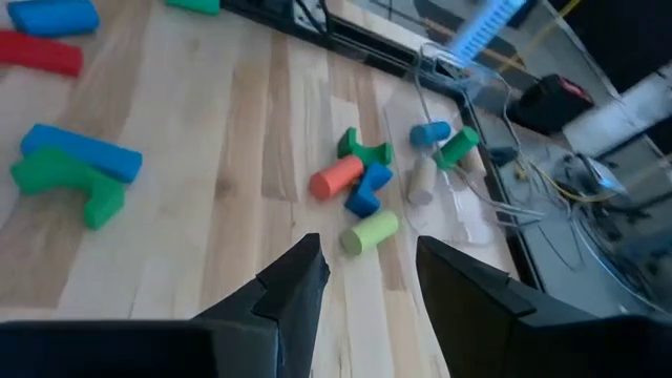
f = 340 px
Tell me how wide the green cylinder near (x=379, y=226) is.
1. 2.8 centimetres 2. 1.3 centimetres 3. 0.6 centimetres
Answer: 1. 2.8 centimetres
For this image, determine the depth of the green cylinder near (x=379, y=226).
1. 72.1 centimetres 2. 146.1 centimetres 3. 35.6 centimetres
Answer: 3. 35.6 centimetres
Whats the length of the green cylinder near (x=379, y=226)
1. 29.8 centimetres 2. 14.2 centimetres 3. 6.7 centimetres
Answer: 3. 6.7 centimetres
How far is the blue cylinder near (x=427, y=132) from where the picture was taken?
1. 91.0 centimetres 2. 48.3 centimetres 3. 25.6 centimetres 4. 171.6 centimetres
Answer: 2. 48.3 centimetres
